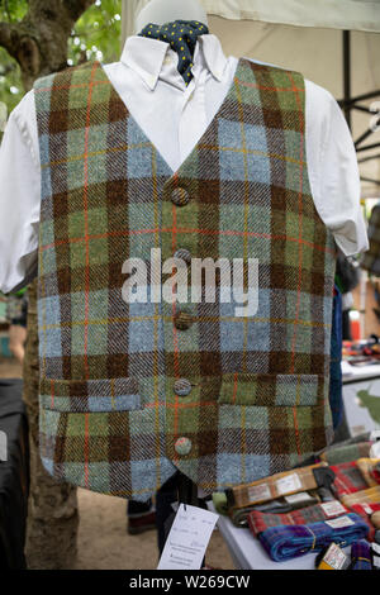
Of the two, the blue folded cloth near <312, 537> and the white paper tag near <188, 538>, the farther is the blue folded cloth.
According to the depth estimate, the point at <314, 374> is 950 millimeters from the camera.
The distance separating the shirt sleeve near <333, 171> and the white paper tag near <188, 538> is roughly 550 millimeters.
